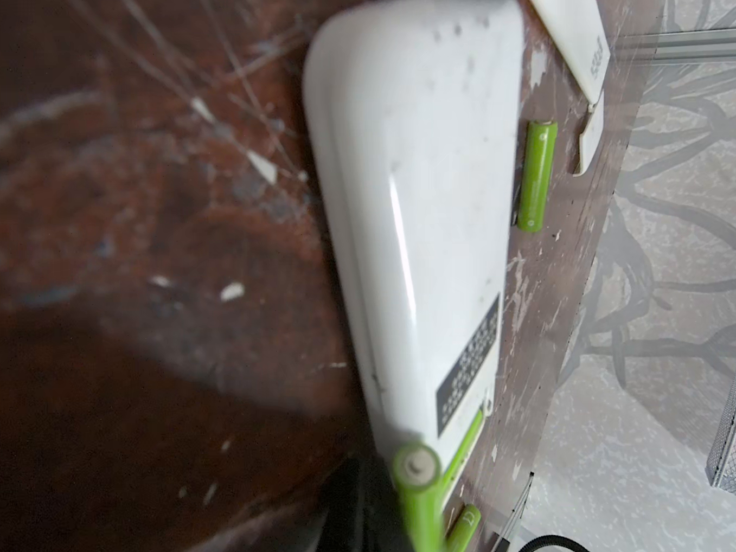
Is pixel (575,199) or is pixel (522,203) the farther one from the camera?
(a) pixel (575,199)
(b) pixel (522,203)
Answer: a
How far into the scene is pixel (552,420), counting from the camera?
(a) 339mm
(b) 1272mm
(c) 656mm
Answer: c
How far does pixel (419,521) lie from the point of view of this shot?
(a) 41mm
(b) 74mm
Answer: b
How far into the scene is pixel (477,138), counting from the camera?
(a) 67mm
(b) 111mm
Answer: a
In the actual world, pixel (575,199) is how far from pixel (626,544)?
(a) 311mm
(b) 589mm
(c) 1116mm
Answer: b
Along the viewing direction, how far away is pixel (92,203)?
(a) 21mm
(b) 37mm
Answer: b
